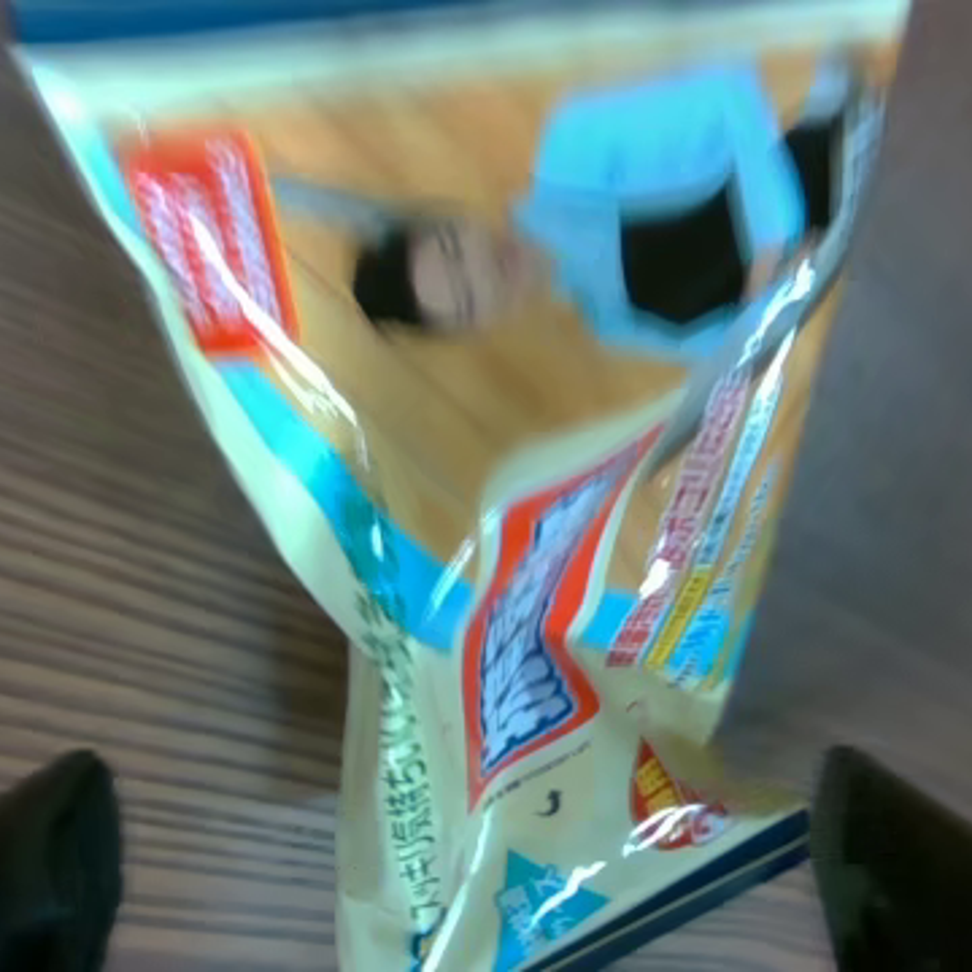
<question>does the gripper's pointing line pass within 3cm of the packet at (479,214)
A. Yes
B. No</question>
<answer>B</answer>
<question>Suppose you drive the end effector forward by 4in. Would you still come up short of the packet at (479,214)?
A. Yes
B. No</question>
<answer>B</answer>
